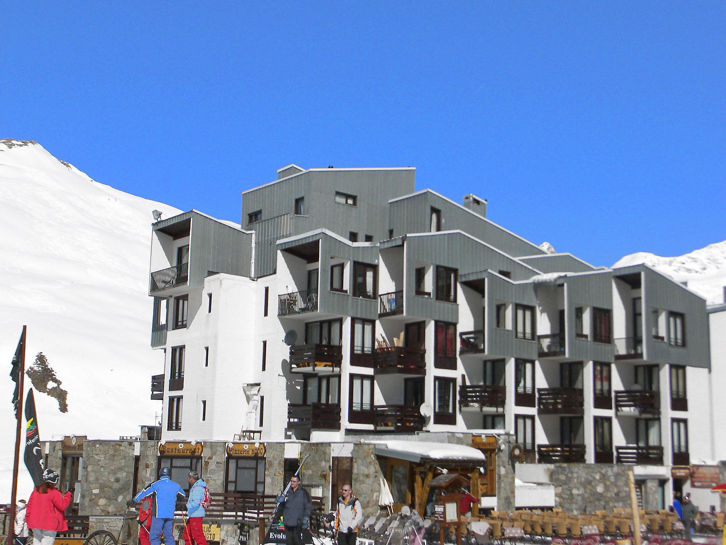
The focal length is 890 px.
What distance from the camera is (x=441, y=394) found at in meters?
45.5

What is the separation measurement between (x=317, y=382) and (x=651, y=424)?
19220mm

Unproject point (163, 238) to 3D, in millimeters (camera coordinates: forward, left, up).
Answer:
(50781, 11434, 1958)

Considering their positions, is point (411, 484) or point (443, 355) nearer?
point (411, 484)

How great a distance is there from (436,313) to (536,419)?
332 inches

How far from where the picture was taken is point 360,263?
148ft

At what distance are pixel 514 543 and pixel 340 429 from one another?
13269mm

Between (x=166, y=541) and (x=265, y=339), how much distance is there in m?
26.2

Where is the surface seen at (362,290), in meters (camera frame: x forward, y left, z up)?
(45.00, 0.04, -0.89)

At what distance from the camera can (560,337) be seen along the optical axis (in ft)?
157

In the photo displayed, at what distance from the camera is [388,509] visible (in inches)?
1361

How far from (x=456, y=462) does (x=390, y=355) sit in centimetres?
1060

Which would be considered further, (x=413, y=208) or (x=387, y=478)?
(x=413, y=208)

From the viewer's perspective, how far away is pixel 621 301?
5016 centimetres

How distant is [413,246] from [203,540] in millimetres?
25795

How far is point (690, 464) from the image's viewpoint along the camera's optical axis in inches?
1927

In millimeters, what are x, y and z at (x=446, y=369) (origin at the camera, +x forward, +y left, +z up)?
(45750, -4287, -5000)

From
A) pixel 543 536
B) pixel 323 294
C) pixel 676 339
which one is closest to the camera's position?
pixel 543 536

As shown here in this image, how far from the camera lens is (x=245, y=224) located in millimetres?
52625

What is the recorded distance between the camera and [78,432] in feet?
255

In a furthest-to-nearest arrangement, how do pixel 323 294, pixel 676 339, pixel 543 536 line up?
pixel 676 339 > pixel 323 294 > pixel 543 536

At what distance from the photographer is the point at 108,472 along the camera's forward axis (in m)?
45.0
